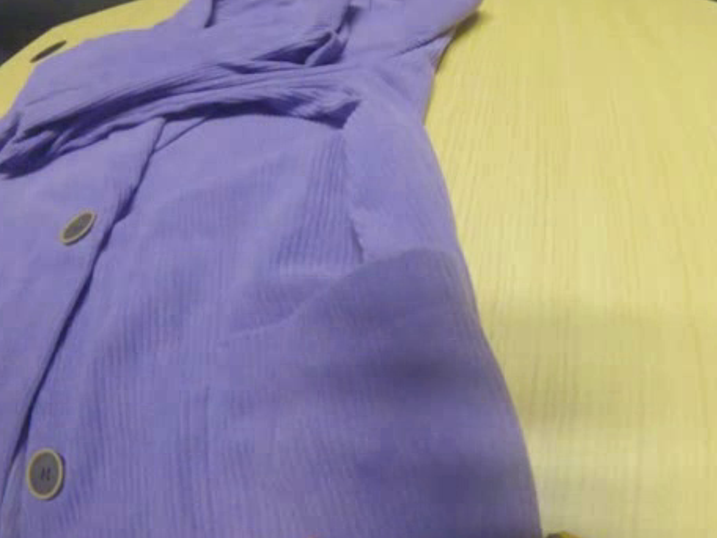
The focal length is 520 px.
Q1. What's the range from the camera to pixel (326, 21)?
(A) 20 inches
(B) 12 inches
A1. (B)

Q2. What distance separates pixel (573, 301) from pixel (271, 35)?
(A) 5 inches
(B) 22 inches
(C) 11 inches
(D) 2 inches
A2. (C)

Q3. How far from the camera would you say pixel (544, 236) is?
(A) 8 inches
(B) 5 inches
A3. (A)

Q4. What's the z-distance of pixel (206, 530) from the camera?
(A) 10 inches
(B) 5 inches
A4. (B)

Q5. Of pixel (271, 35) and pixel (573, 301), which is a longer way from the camera?
(A) pixel (573, 301)
(B) pixel (271, 35)
A5. (B)

Q6. How far off is pixel (176, 151) from whoever took this picture?
(A) 6 inches
(B) 11 inches
A6. (B)

Q7. Distance of pixel (206, 530) relative to pixel (326, 21)?
(A) 32 inches
(B) 13 inches
(C) 20 inches
(D) 8 inches
A7. (B)

